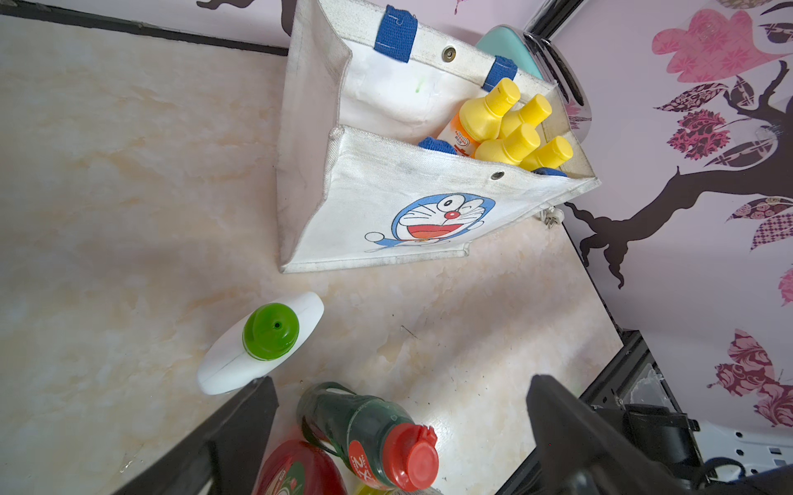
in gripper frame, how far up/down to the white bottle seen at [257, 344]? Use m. You'd move 0.025 m down.
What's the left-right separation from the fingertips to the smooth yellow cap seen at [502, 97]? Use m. 0.108 m right, approximately.
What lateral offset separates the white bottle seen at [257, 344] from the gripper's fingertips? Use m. 0.075 m left, roughly.
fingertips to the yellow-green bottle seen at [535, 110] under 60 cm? Yes
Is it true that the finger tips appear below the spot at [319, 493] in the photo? No.
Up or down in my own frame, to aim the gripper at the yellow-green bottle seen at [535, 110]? Shift up.
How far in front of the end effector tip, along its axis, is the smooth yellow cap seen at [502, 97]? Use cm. 25.9 cm forward.
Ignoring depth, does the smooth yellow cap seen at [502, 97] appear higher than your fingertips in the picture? Yes.
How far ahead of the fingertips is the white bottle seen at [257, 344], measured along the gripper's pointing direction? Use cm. About 4.4 cm, forward only.
